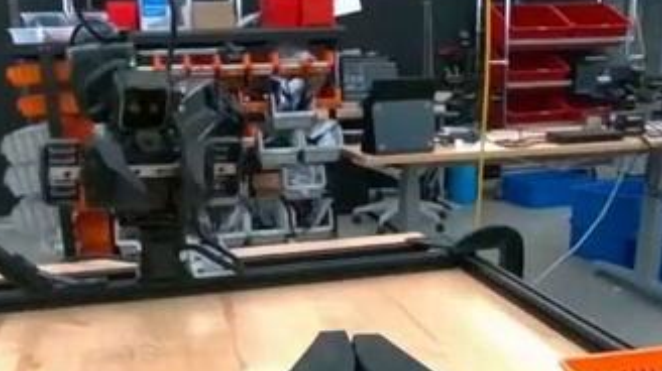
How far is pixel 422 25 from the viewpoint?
3.885 m

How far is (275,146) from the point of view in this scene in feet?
7.298

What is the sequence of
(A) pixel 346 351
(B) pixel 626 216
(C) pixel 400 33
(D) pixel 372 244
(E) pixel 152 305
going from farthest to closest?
(C) pixel 400 33
(B) pixel 626 216
(D) pixel 372 244
(E) pixel 152 305
(A) pixel 346 351

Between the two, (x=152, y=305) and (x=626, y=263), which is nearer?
(x=152, y=305)

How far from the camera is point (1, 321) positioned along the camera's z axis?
0.666m

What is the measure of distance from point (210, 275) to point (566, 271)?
305.7 centimetres

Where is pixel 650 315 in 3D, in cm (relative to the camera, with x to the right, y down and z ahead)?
(134.1, 55.4, 284.8)

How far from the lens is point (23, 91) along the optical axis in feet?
8.918

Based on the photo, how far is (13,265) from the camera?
71.2cm

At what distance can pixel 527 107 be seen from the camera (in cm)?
344.9

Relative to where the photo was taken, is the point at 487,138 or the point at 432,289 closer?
the point at 432,289

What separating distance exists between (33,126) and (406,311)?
2210mm

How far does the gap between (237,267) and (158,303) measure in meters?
0.105

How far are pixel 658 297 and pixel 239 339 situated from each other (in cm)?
287.0

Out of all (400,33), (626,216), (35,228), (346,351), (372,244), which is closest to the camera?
(346,351)

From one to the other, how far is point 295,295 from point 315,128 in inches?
61.22

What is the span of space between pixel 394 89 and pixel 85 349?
1.766 m

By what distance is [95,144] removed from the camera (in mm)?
540

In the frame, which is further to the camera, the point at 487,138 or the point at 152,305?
the point at 487,138

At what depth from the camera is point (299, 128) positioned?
2224 mm

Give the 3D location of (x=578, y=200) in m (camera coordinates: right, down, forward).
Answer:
(1.304, 0.089, 3.625)

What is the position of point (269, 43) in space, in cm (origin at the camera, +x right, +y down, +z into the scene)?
(-20.8, -46.3, 221.1)

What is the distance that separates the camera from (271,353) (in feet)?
1.932
